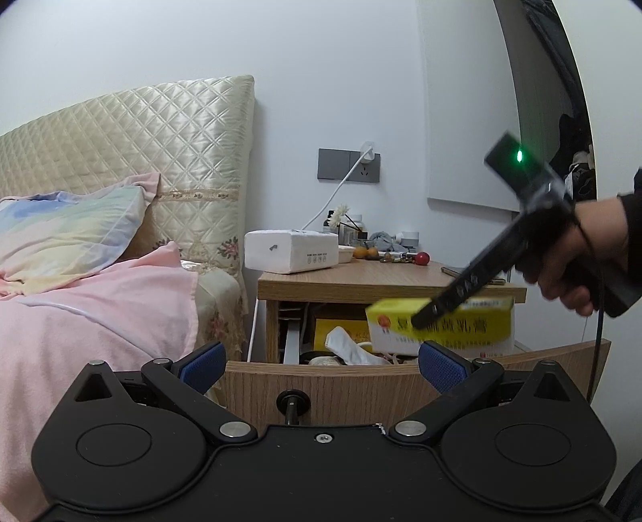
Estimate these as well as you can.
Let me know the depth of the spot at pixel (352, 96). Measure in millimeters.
I'd say 743 mm.

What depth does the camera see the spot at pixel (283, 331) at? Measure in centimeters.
Its depth is about 40.8 cm.

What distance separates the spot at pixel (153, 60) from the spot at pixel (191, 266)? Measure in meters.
They're about 0.731 m apart.

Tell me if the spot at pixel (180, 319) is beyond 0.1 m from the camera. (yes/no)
Yes

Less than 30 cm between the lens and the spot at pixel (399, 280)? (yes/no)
No

